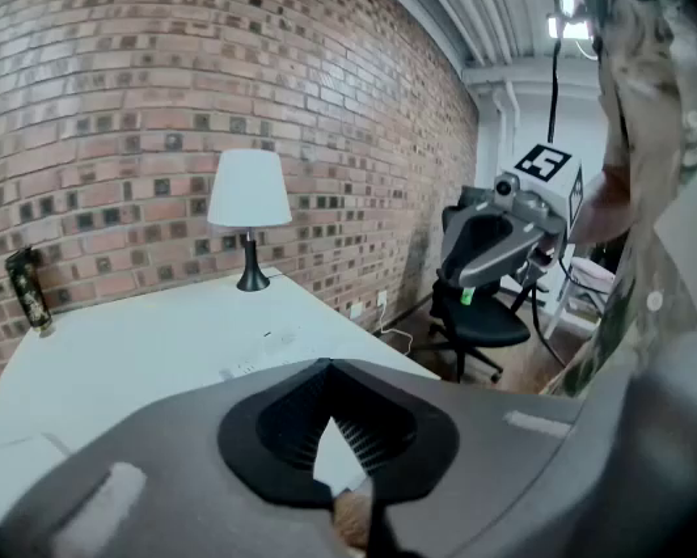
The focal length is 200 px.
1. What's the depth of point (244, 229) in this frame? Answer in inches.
roughly 21.5 inches
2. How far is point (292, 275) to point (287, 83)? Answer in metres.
roughly 0.686 metres
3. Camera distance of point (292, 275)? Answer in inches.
roughly 29.2 inches
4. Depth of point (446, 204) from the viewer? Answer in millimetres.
roughly 1642 millimetres
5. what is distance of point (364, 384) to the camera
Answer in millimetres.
roughly 81 millimetres
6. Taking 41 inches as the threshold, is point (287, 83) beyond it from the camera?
no
